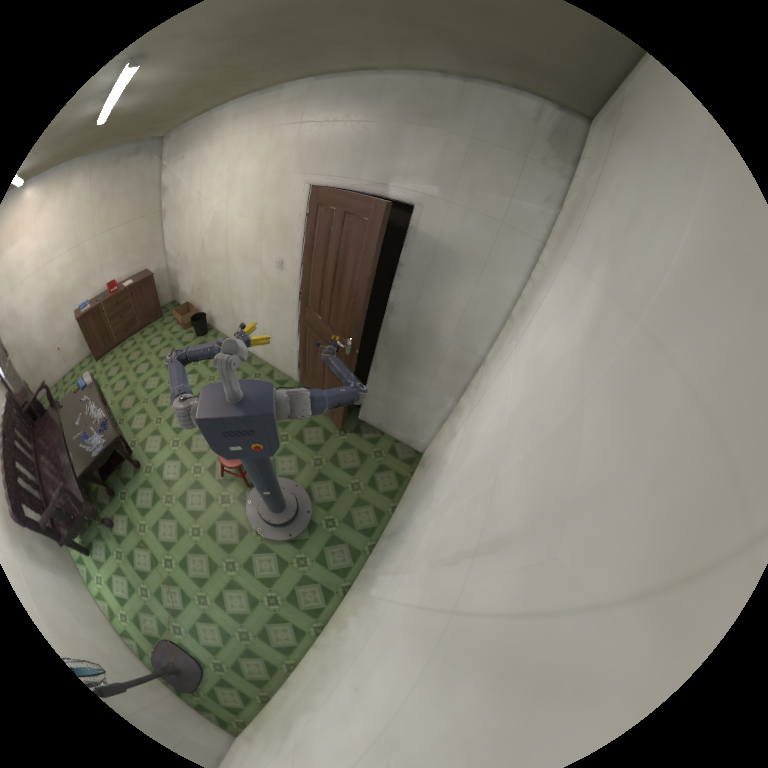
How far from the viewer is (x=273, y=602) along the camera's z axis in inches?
48.16

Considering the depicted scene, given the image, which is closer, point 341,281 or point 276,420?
point 276,420

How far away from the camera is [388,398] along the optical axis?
2214 millimetres

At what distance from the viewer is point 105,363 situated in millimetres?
2048

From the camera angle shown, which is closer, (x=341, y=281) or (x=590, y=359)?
(x=590, y=359)

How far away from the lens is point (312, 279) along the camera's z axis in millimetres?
1787

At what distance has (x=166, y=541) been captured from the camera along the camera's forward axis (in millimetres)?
1222

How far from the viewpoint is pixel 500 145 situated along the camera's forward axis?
2.592 feet

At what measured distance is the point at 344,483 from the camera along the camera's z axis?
6.756ft

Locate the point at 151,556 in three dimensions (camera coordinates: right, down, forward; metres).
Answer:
(-1.841, 1.366, 1.074)

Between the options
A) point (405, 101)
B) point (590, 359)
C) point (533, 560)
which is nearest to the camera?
point (533, 560)

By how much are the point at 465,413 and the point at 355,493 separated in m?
1.237

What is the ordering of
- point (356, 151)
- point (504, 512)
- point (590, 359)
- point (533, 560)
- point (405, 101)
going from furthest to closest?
1. point (356, 151)
2. point (405, 101)
3. point (504, 512)
4. point (590, 359)
5. point (533, 560)

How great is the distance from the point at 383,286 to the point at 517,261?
0.942 m

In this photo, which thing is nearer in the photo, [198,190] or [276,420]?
[276,420]

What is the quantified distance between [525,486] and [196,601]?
2.237m

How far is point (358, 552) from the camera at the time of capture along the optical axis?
1.665 m

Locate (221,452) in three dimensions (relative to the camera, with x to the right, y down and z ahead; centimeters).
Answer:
(-66.8, 28.2, 87.8)

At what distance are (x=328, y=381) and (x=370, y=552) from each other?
4.835ft

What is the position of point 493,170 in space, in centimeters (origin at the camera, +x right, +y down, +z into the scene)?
(56.1, -109.3, 89.9)

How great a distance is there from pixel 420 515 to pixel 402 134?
1.959 meters

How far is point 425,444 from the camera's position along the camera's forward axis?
2.348 m

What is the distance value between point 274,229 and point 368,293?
1116mm
